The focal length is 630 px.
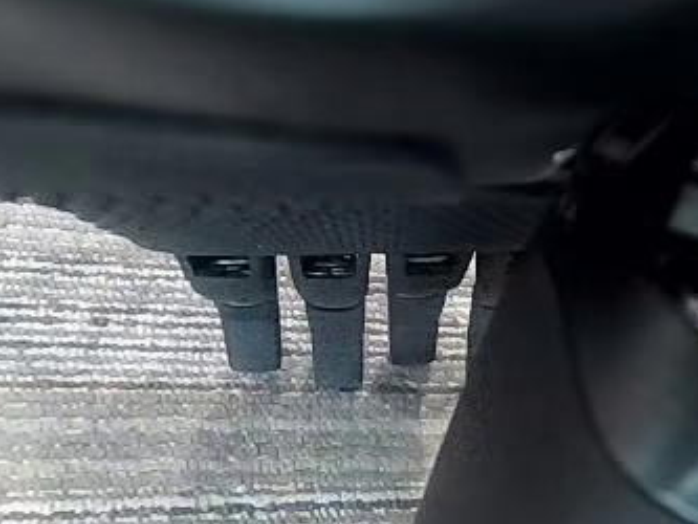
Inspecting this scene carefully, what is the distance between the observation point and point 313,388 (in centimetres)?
18.9

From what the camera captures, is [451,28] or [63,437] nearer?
[451,28]

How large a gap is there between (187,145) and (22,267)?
0.151 m

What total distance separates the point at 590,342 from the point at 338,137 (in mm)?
31

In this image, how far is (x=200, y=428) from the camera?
17.9cm

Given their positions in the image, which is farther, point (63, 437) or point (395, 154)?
point (63, 437)

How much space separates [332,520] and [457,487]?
0.358 feet

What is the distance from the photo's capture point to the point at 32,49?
0.056 metres

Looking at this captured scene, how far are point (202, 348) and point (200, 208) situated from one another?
0.114m

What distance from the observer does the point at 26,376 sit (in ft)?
0.589

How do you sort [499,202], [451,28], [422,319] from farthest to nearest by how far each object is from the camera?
[422,319]
[499,202]
[451,28]

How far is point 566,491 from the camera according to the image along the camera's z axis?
0.059 metres

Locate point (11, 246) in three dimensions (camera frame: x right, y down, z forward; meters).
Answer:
(-0.099, -0.004, 0.196)

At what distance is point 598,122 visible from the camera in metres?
0.063

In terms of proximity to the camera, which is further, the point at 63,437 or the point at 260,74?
the point at 63,437

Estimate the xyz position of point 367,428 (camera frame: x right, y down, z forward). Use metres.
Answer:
(0.006, 0.050, 0.186)

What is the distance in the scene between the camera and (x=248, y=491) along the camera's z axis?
17.3 centimetres

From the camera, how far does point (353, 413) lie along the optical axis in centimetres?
18.7

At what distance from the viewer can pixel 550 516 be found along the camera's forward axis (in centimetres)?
6.0

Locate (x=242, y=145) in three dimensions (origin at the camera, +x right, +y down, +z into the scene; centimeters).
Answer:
(-1.1, -1.1, 6.6)

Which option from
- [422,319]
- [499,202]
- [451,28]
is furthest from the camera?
[422,319]

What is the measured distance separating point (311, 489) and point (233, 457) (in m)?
0.024

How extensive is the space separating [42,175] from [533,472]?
0.198 feet
